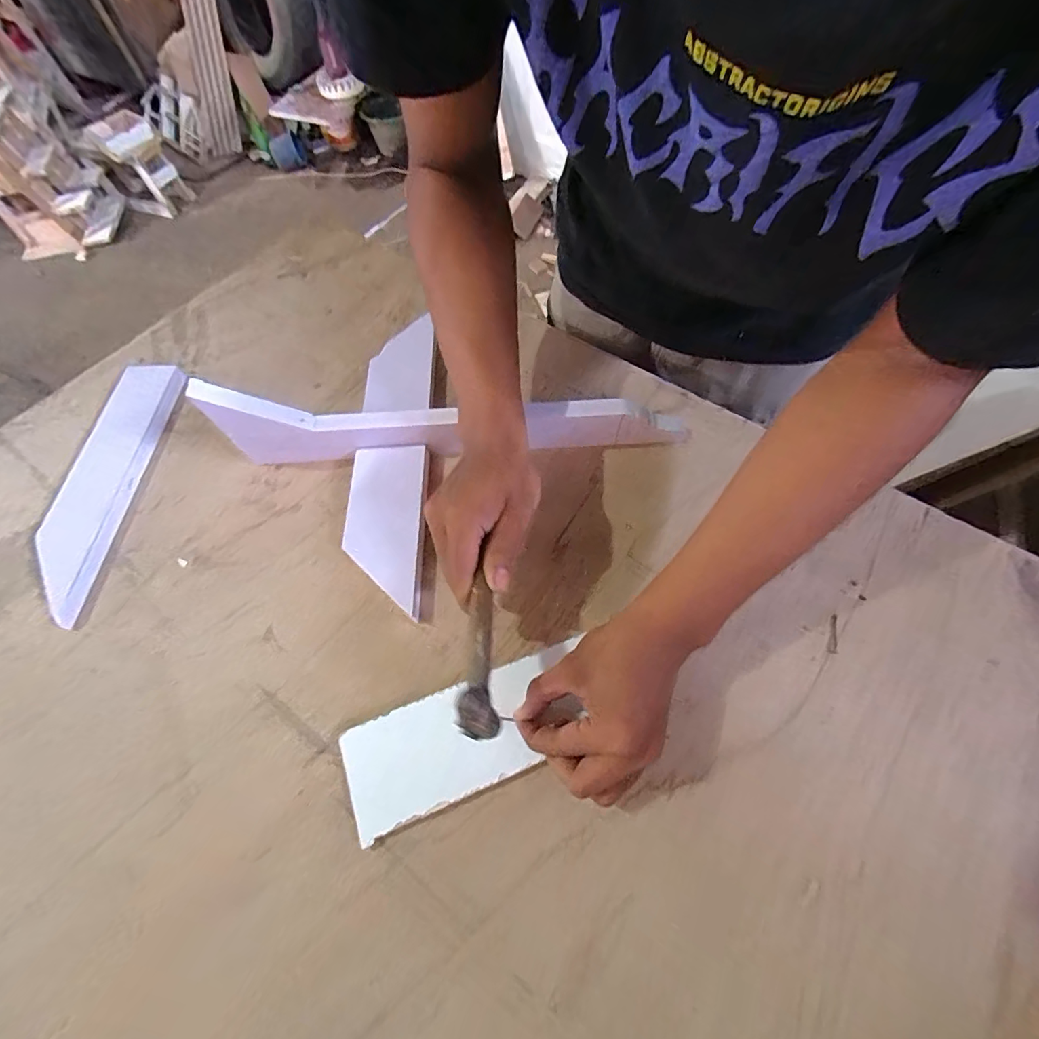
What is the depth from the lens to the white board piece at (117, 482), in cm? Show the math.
Edge pixels: (169, 365), (52, 621)
Actual span parallel to the image plane ≈ 29.3 cm
Span in pixels = √((169 - 52)² + (621 - 365)²) = 281 px
Focal length ≈ 470 px
Distance = focal length · actual span / span in pixels = 470 · 29.3 / 281 = 49.0 cm
